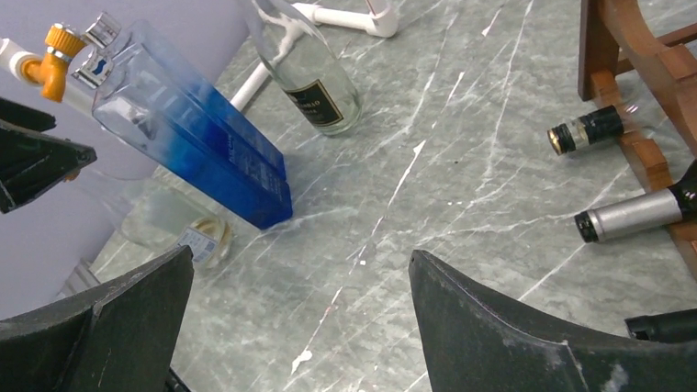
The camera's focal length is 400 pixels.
[request] Would you be wrong to say the wine rack at (618, 29) is in neither the centre nor the left of the picture?
[reply] No
[request] From the wrist camera's view, if the gripper slides left, is it moving away from or toward the wine bottles at (630, 215)?
[reply] Away from
